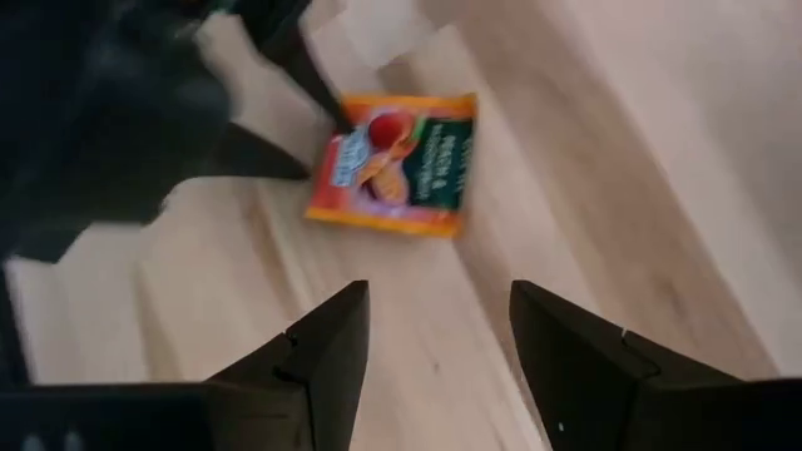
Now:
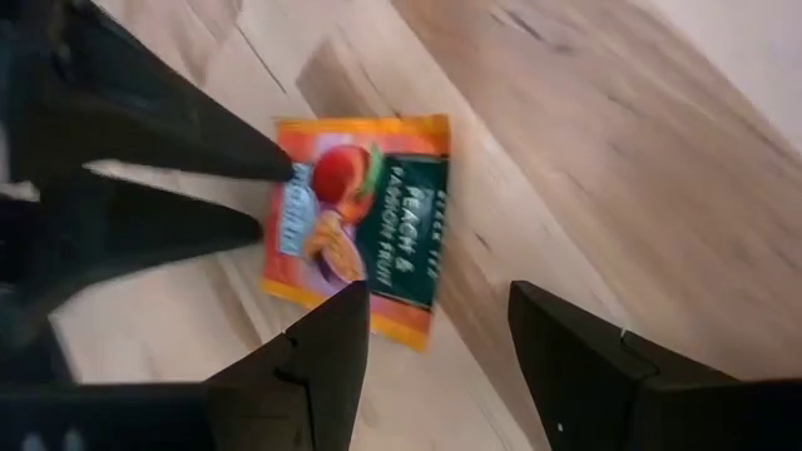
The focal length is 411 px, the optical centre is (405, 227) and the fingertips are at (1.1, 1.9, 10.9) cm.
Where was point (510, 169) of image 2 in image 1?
[521, 163]
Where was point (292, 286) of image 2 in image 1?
[340, 209]
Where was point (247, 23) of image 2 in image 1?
[343, 18]
